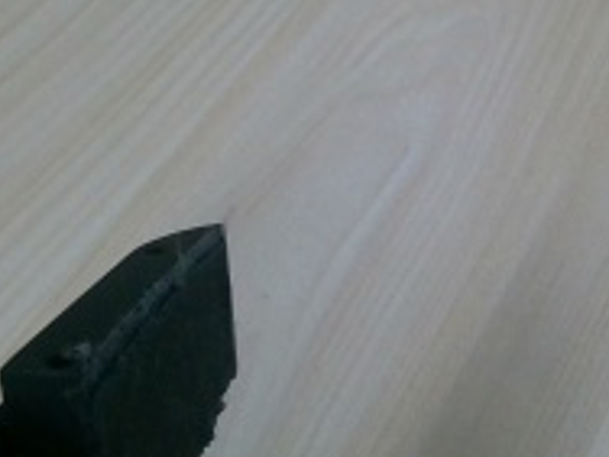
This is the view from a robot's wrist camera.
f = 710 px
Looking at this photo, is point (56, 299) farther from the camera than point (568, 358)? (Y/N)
Y.
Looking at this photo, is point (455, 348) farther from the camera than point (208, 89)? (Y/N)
N.
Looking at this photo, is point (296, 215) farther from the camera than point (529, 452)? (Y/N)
Y.
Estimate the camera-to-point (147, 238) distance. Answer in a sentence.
From where the picture was taken, point (147, 238) is about 8.3 inches away.
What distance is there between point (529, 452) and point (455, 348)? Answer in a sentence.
The actual distance between point (529, 452) and point (455, 348) is close to 1.3 inches.
